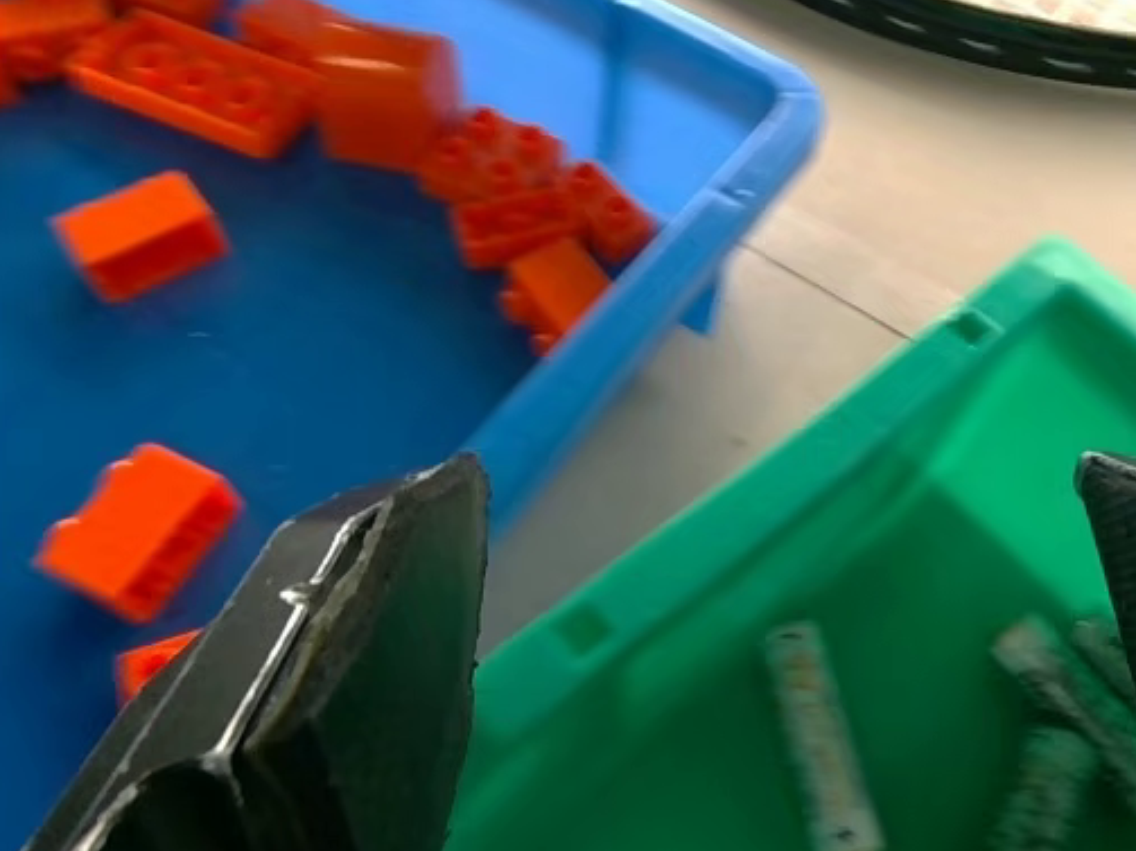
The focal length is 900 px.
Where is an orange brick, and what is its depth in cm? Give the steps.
Pixel: (143, 235)
Endpoints: (120, 189), (162, 282)
Span in the image = sqrt((162 - 120)^2 + (282 - 189)^2) = 102 px
True span ≈ 2.5 cm
Depth = focal length * true span / span in the image = 900 * 2.5 / 102 = 22.1 cm
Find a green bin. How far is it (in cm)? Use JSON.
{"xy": [631, 786], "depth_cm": 18.1}
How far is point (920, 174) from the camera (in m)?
0.285
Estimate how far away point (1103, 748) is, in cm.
19.2
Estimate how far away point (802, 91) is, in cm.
20.9
